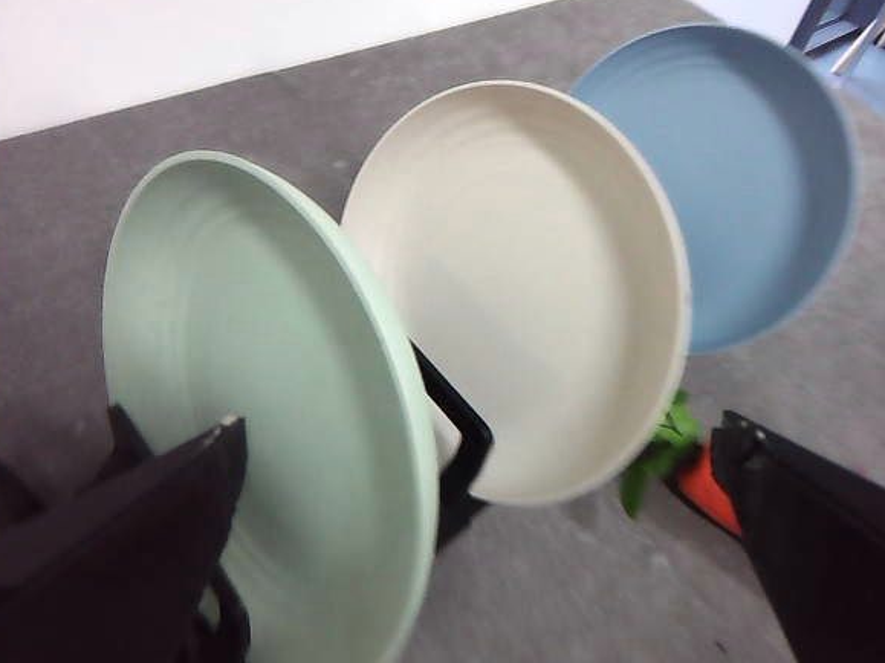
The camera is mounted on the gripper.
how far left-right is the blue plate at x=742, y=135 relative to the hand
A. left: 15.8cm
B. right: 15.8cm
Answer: B
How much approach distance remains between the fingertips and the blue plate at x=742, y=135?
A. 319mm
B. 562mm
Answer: A
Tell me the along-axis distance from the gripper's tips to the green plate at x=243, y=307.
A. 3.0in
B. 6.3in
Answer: B
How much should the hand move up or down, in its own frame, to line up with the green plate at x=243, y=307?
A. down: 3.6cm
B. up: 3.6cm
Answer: A
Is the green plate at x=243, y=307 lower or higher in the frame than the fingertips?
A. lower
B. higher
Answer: B
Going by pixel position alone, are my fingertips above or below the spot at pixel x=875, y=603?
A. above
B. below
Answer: A
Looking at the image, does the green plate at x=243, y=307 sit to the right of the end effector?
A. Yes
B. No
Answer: B
